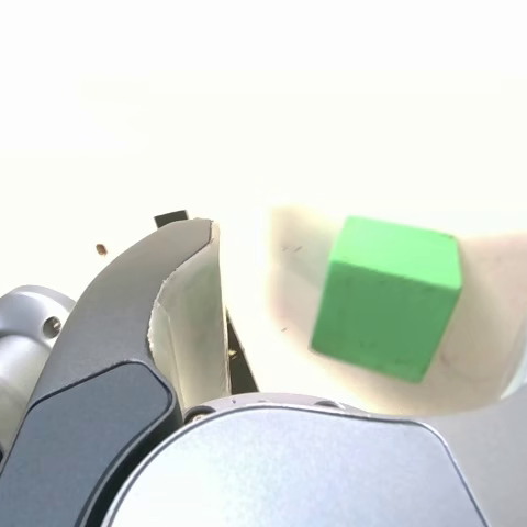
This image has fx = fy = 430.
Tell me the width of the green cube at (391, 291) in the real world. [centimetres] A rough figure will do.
4 cm
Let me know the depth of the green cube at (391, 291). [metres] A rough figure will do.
0.13 m
